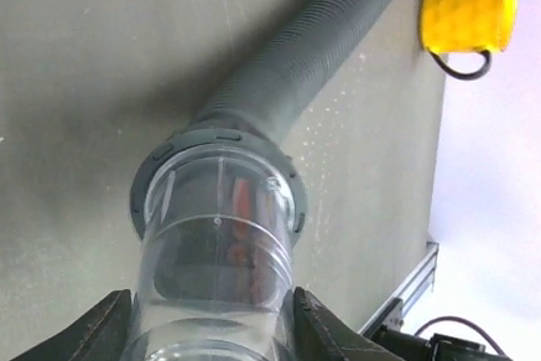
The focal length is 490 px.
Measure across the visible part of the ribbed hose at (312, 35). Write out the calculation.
Physical size ≈ 4.0 cm
Edge pixels: (295, 19), (341, 64)
Size in pixels = √((341 − 295)² + (64 − 19)²) = 64 px
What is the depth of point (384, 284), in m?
0.644
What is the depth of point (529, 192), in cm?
70.9
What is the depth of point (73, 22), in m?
0.206
